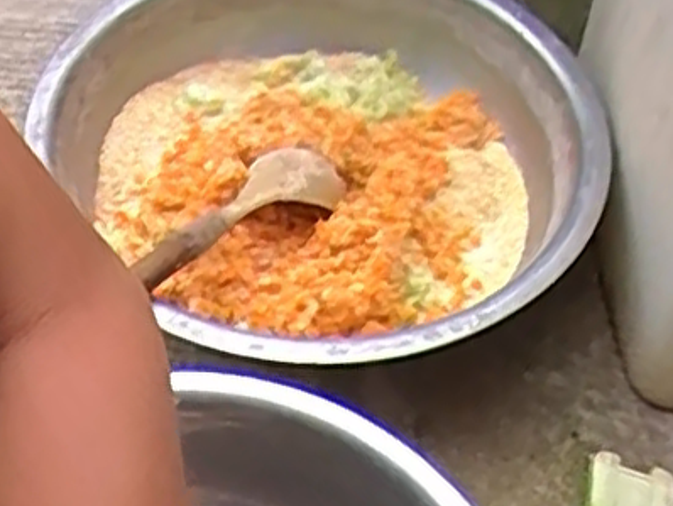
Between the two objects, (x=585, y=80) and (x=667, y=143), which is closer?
(x=667, y=143)

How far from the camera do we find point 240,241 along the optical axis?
720 millimetres

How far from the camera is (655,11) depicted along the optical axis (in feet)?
2.130

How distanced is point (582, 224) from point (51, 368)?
432mm

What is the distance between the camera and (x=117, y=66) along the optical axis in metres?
0.788

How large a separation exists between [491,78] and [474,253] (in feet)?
0.494

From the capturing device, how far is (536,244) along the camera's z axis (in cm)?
73.2

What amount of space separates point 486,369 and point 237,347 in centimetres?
19.1

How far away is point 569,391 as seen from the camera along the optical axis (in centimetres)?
71.9

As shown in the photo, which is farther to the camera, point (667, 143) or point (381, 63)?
point (381, 63)

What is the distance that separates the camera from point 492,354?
2.359 ft

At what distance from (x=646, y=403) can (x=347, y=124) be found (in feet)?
0.940

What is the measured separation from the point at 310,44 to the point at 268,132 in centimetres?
13.6

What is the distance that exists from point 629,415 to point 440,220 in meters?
0.186

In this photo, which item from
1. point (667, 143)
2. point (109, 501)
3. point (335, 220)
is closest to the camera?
point (109, 501)

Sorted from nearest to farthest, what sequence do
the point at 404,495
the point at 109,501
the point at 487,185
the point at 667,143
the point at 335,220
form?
the point at 109,501 → the point at 404,495 → the point at 667,143 → the point at 335,220 → the point at 487,185

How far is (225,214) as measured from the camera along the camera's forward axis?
2.245 ft

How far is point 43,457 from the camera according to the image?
0.974 feet

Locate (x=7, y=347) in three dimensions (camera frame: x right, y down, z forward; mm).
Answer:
(-99, 28, 307)

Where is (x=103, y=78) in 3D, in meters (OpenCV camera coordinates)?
(-0.175, -0.131, 0.778)

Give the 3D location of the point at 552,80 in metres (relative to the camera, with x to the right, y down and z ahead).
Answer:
(0.156, -0.125, 0.774)

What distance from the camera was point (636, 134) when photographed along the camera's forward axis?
68.9 centimetres
